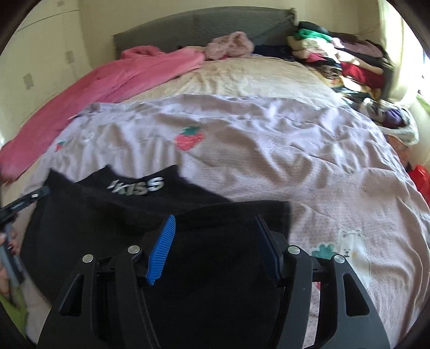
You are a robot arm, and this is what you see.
Distance of the black garment at [204, 241] from camera < 5 inches? Yes or no?

no

Would the spot at [191, 276] be more than 12 inches from the camera in this shot? Yes or no?

no

how far away is the spot at [250, 198] from the camera in this shot
Answer in inches. Leave out the unit.

7.8

Which of the two, the spot at [265, 189] or the spot at [195, 46], is further from the camera?

spot at [195, 46]

Estimate how far from the lens the spot at [255, 198] is. Answer in inches. Leave out the unit.

7.8

Estimate depth: the spot at [174, 191]. Answer in inches. Leave out the unit.

8.1

Could you tell me how far apart the black garment at [204, 241] and the spot at [139, 188] really are (inches)? Leave out the unit.

4.9

Quick sanity check: the spot at [139, 188] more than 20 inches out from the camera? Yes or no?

no

